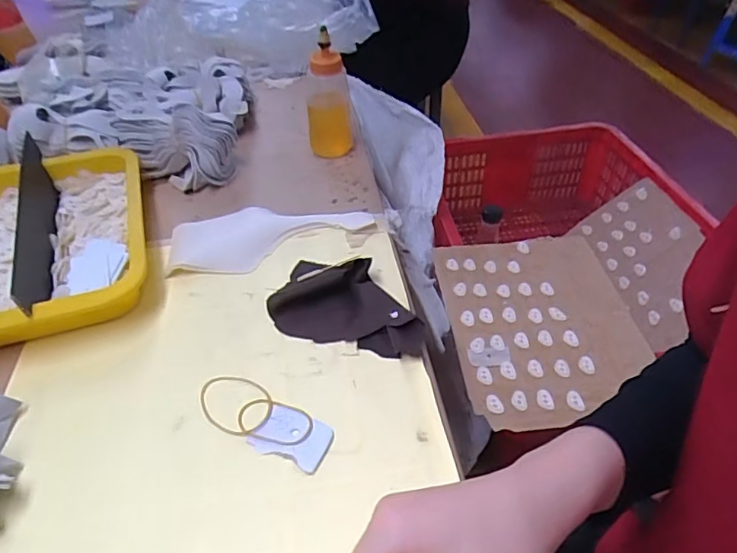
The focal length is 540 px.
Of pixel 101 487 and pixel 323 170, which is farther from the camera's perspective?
pixel 323 170

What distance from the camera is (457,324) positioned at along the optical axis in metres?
0.714

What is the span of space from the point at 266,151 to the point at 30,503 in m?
0.440

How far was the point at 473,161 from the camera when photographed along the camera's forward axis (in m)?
1.127

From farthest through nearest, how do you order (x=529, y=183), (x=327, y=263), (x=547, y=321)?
(x=529, y=183) → (x=547, y=321) → (x=327, y=263)

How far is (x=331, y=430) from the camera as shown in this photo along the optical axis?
37.3 centimetres

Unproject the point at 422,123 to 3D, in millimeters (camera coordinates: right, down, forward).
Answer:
(87, -248, 870)

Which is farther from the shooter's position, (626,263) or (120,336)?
(626,263)

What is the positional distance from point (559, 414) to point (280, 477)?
0.377m

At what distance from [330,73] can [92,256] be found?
31.0 centimetres

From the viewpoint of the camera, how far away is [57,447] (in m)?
0.368

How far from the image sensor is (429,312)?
25.01 inches

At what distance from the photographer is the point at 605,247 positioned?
3.180ft

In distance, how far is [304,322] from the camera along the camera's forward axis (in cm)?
44.4

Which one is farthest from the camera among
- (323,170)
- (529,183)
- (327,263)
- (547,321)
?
(529,183)

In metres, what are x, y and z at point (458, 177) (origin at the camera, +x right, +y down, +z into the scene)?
(0.192, -0.212, 1.147)

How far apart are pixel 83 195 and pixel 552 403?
0.563m

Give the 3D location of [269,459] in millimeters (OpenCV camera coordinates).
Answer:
(-66, 122, 359)

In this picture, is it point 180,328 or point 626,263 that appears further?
point 626,263

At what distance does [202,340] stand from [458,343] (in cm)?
36.1

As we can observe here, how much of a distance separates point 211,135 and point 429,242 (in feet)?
1.329

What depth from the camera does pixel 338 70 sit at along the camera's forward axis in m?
0.587

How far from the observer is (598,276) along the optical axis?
2.501 ft
